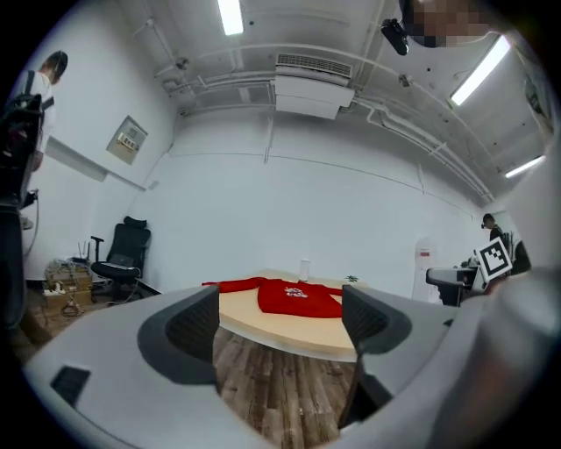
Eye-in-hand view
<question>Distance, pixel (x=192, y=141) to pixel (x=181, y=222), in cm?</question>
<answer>about 131.4 cm</answer>
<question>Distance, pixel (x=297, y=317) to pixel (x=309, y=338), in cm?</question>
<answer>about 12.0 cm</answer>
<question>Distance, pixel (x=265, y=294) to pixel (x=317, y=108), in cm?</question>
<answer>about 214.3 cm</answer>
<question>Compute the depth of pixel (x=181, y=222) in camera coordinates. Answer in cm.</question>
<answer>about 144.7 cm</answer>
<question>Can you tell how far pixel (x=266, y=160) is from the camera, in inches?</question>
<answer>about 62.9 in</answer>
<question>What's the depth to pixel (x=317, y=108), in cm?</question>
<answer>about 142.4 cm</answer>
